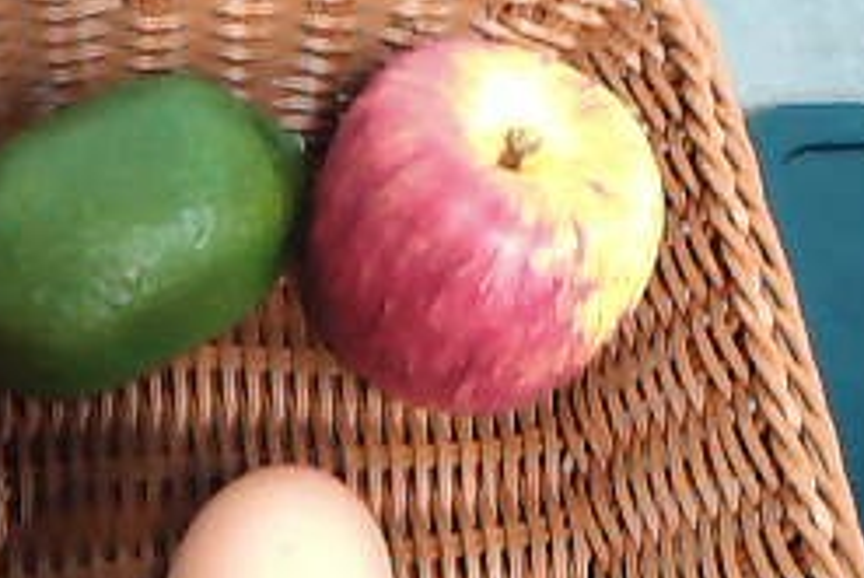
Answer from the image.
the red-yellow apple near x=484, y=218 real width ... 6.6 centimetres
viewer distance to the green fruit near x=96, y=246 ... 29.1 centimetres
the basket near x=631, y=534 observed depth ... 33.9 centimetres
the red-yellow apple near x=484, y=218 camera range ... 29.6 centimetres
